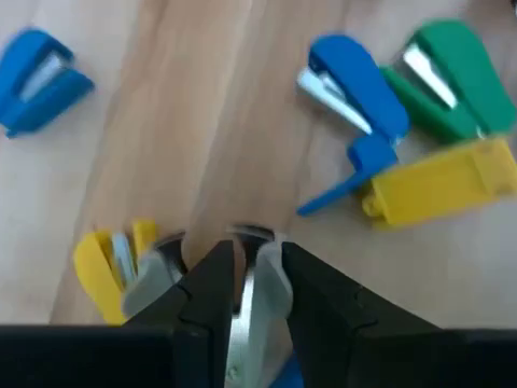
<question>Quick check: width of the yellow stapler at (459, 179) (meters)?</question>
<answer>About 0.016 meters, judging by the image.</answer>
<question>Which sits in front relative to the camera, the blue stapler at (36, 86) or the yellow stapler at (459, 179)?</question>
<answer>Looks like the yellow stapler.</answer>
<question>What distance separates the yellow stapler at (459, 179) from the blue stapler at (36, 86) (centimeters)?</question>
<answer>Estimated: 14.0 centimeters.</answer>
